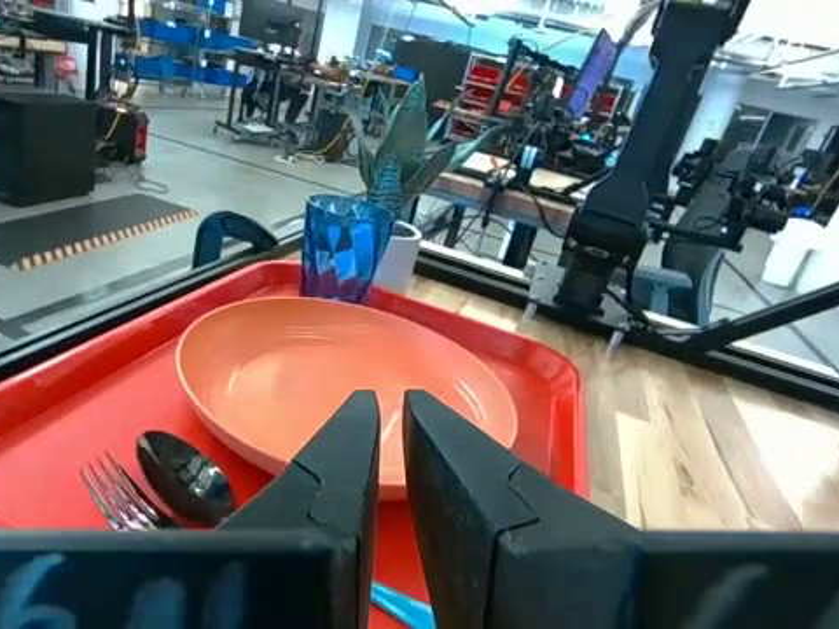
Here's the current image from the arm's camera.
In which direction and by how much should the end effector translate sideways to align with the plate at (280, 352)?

left by 2.6 in

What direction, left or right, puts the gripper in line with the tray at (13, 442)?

left

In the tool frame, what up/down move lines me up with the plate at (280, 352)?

down by 5.2 in

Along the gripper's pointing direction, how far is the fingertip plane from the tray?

approx. 7.2 in

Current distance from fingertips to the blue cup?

approx. 16.7 in

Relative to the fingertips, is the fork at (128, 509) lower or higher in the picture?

lower

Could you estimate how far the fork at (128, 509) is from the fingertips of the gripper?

approx. 9.5 in

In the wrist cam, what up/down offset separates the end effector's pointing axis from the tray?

down by 4.8 in

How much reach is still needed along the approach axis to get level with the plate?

approx. 13.4 in

